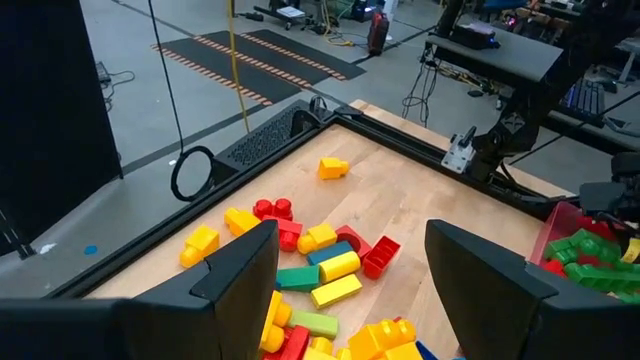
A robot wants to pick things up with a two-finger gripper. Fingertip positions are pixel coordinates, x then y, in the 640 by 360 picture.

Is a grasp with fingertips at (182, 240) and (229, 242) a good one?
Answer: Yes

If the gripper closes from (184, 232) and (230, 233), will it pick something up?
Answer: No

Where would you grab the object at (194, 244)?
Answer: [[179, 238], [220, 263]]

